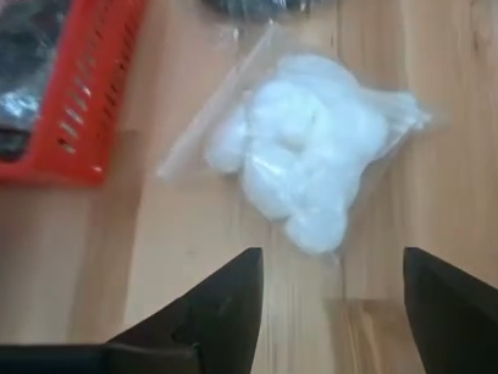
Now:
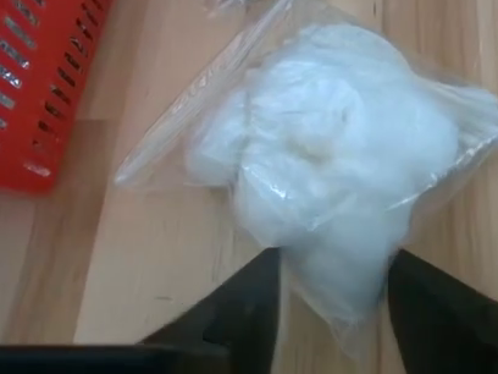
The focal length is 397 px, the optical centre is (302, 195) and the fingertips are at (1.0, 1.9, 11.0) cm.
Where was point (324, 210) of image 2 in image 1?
[304, 182]
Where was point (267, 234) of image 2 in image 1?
[267, 202]
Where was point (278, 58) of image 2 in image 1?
[265, 81]
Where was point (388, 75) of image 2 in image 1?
[341, 89]
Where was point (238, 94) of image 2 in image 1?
[240, 108]
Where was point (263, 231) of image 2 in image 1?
[264, 201]
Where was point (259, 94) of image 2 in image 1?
[254, 107]
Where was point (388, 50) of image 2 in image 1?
[341, 72]
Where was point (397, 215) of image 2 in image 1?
[349, 180]
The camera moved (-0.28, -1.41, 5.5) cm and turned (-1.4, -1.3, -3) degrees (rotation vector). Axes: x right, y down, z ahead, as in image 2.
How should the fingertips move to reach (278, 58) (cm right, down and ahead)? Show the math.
Match in image 1: (265, 81)
Lens distortion: small
Without the rotation = (265, 81) rotated by (1.4, 1.3, 3) degrees = (280, 69)
Disparity in y = 69 − 58 = 11 px
Pixels from centre = 69 − 195 = -126 px
Depth = (focal length × move down − pixels from centre × move ahead) / disparity = (397 × (-1.41) − (-126) × 5.5) / 11 = (-559.77 − (-693)) / 11 = 133.23 / 11 = 12.1 cm
Right of the camera = (x − centre x) × depth / focal length = (278 − 302) × 12.1 / 397 = -0.7 cm
Down from the camera = (y − centre y) × depth / focal length = (58 − 195) × 12.1 / 397 = -4.2 cm
Offset = (right, down, depth) − fingertips = (-0.7, -4.2, 12.1) − (1.0, 1.9, 11.0) = (-1.7, -6.1, 1.1) cm
Between the fingers? no
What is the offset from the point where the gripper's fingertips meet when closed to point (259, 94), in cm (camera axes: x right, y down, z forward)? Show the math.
Match in image 1: (254, 107)
Lens distortion: small
Without the rotation = (254, 107) rotated by (1.4, 1.3, 3) degrees = (268, 95)
Disparity in x = 268 − 259 = 9 px, too small to triangulate
Depth ≈ 11.7 cm
Right of the camera = (x − centre x) × depth / focal length = (259 − 302) × 11.7 / 397 = -1.3 cm
Down from the camera = (y − centre y) × depth / focal length = (94 − 195) × 11.7 / 397 = -3.0 cm
Offset = (right, down, depth) − fingertips = (-1.3, -3.0, 11.7) − (1.0, 1.9, 11.0) = (-2.3, -4.9, 0.7) cm
Between the fingers? no
